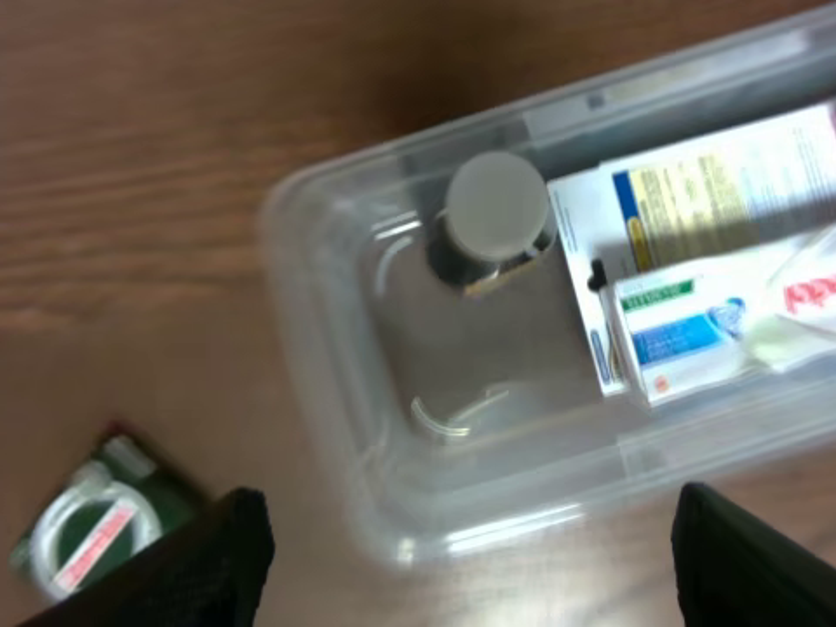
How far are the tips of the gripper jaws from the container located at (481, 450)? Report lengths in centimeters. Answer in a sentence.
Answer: The container located at (481, 450) lies roughly 18.9 centimeters from the fingertips.
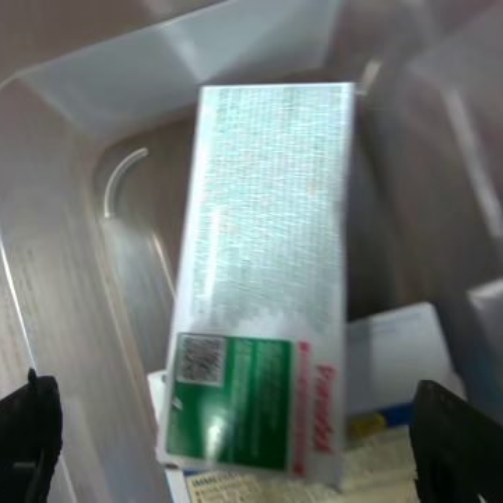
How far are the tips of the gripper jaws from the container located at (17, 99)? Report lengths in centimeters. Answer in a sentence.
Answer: The container located at (17, 99) lies roughly 15.9 centimeters from the fingertips.
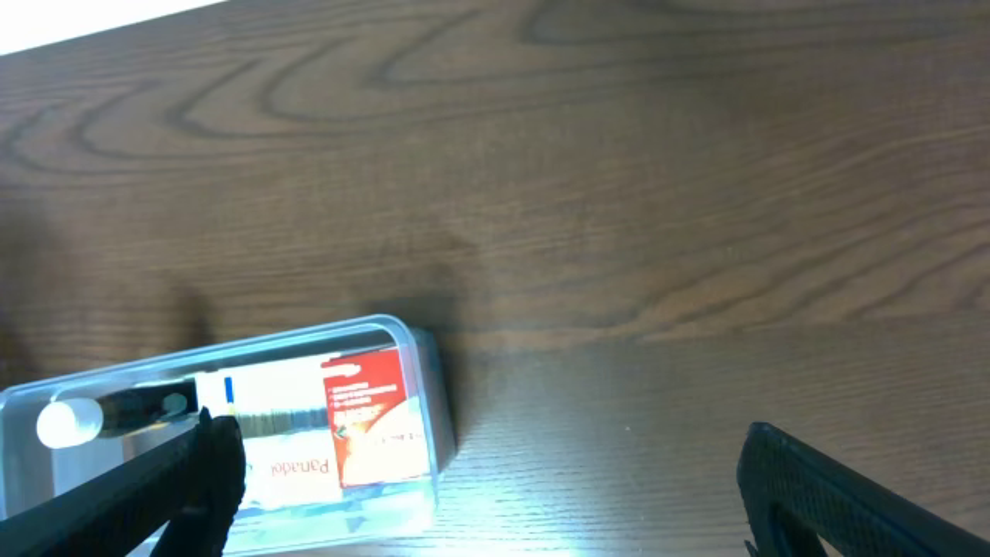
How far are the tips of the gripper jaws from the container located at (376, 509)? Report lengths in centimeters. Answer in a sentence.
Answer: The container located at (376, 509) lies roughly 29.5 centimeters from the fingertips.
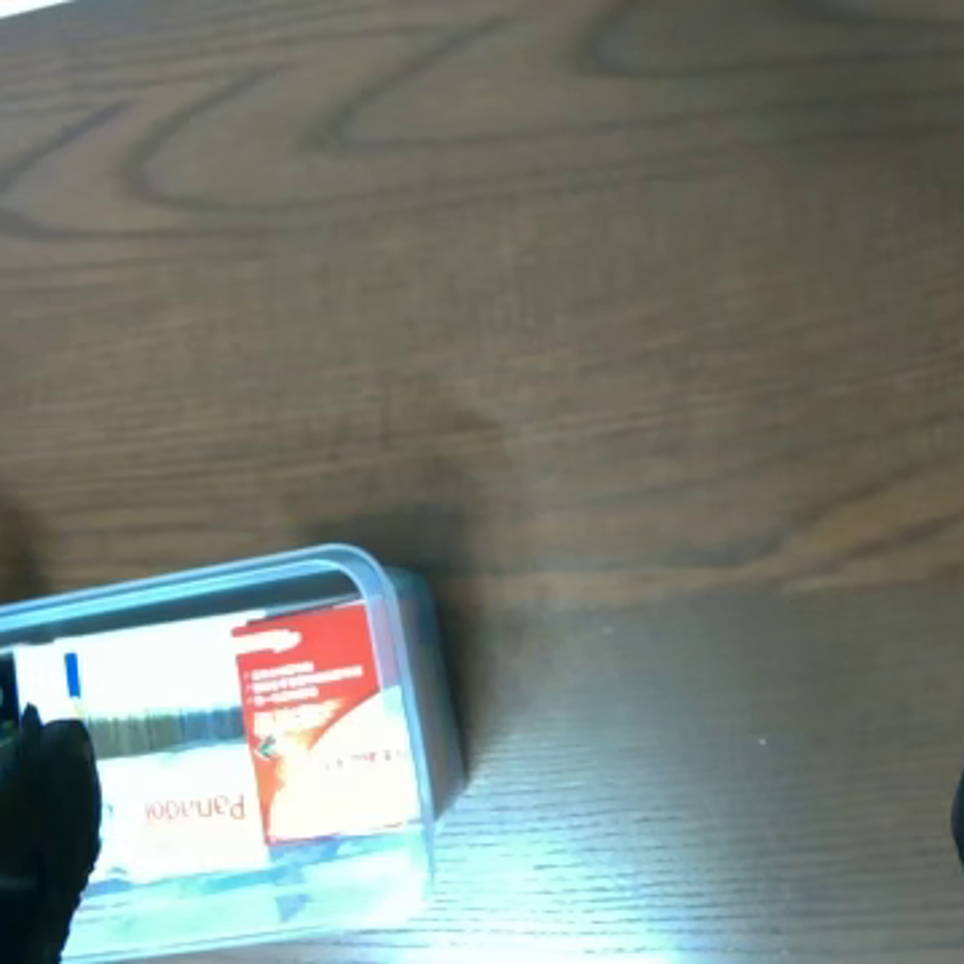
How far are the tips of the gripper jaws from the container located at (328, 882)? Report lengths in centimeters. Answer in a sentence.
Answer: The container located at (328, 882) lies roughly 29.3 centimeters from the fingertips.
